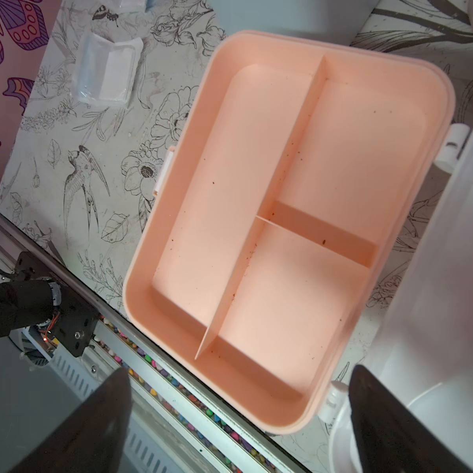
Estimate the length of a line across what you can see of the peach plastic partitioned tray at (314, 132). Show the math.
Real size ~ 21.6 cm
Edges: (198, 376), (351, 48)
Size in the image = sqrt((351 - 198)**2 + (376 - 48)**2) = 362 px
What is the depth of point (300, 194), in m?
0.188
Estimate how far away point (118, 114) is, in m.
0.409
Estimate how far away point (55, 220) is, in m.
0.444
